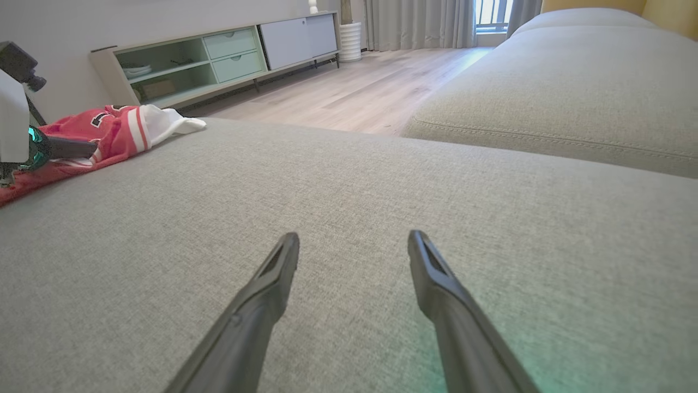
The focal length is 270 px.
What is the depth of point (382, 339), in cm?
9.9
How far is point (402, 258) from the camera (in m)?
0.128
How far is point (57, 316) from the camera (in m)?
0.130
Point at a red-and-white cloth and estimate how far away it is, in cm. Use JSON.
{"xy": [127, 129], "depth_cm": 29.3}
